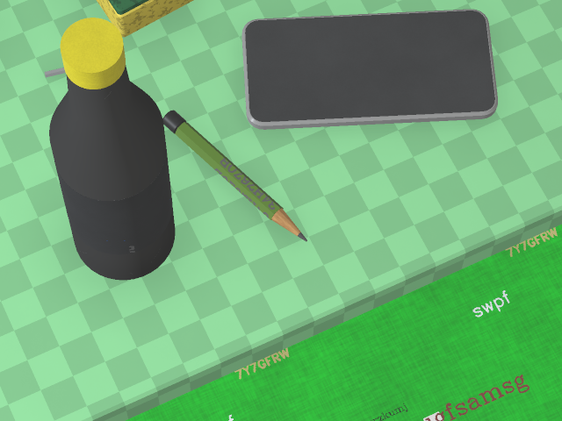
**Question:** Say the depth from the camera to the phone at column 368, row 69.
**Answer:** around 112.0 centimetres

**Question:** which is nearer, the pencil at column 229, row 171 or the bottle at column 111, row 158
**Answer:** the bottle

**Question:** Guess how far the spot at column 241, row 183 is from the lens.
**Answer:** around 108.6 centimetres

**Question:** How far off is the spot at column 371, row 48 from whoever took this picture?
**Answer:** around 112.5 centimetres

